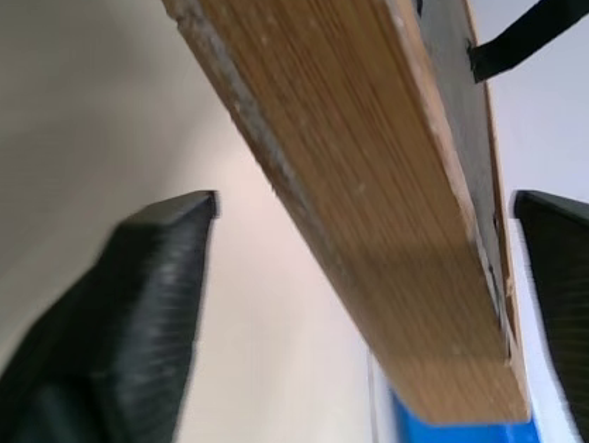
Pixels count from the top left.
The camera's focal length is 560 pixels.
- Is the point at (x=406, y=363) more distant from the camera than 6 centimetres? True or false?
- True.
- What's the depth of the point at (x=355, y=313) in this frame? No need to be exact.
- The depth is 10 centimetres.
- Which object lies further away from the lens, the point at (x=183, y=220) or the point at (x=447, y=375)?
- That's the point at (x=447, y=375).
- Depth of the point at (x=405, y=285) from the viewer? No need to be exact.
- 10 centimetres from the camera.
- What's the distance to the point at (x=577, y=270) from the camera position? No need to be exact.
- It's about 8 centimetres away.
